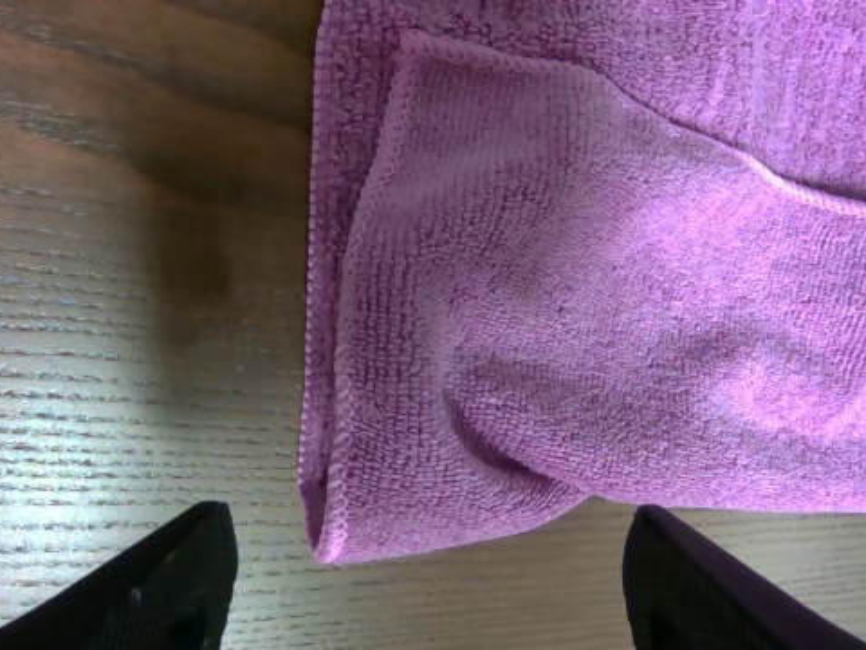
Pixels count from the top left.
How far ahead of the fingertips, along the approach axis, is the purple cloth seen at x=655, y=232?
Answer: 0.071 m
What move in the plane at right angles to the fingers makes the tool tip face the purple cloth head-on?
Answer: right 0.058 m, up 0.029 m
